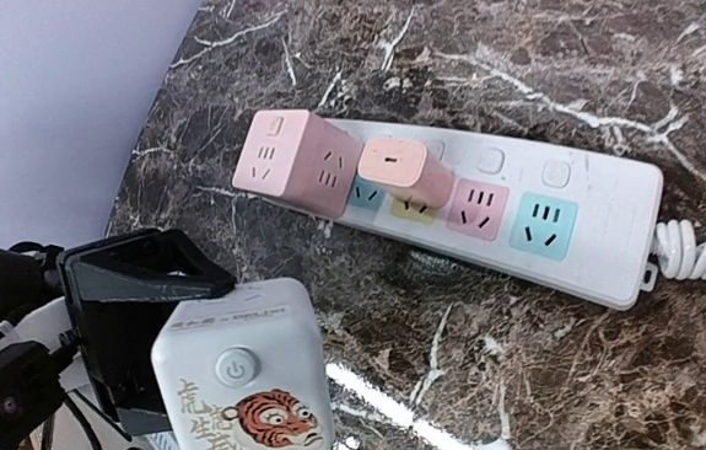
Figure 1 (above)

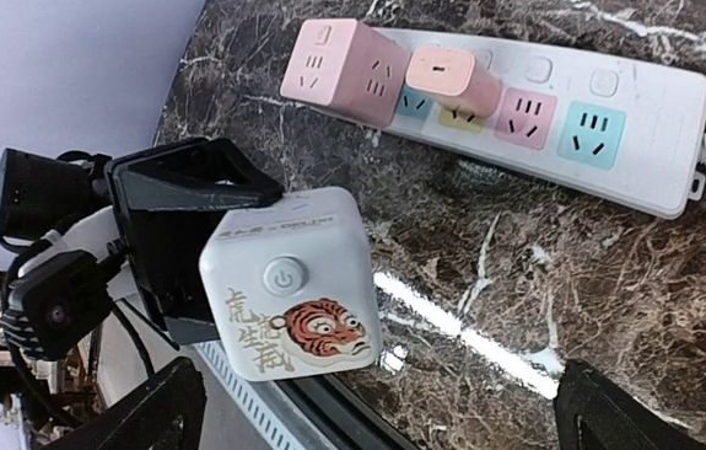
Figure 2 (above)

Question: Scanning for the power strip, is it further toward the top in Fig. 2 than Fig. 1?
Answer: Yes

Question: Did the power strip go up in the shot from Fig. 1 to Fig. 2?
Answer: Yes

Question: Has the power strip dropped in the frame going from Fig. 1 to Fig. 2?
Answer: No

